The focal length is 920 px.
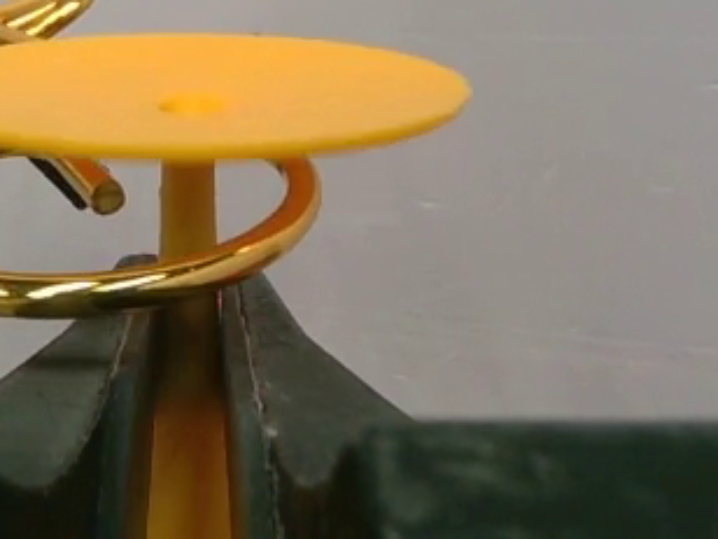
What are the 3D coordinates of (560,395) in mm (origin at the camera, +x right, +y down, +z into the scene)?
(91, 57, 455)

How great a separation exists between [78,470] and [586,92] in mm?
363

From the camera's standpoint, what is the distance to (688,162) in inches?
15.76

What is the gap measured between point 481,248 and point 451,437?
401 mm

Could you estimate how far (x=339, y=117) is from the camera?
109 millimetres

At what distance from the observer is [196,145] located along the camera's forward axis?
99mm

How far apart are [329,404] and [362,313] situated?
371 millimetres

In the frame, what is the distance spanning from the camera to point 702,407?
443mm

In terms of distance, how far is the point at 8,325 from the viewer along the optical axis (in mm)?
511

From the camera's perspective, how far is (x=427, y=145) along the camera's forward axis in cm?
41.8

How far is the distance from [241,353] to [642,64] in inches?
12.85

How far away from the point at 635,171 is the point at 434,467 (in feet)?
1.280

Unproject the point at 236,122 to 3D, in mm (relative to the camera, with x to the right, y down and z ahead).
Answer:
(-14, -17, 104)

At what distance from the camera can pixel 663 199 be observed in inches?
16.09

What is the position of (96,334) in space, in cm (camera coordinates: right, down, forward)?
(-3.0, 0.8, 10.3)

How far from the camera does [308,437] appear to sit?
0.078 meters

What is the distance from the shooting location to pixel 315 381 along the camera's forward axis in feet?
0.308

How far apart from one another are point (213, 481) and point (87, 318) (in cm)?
3.0
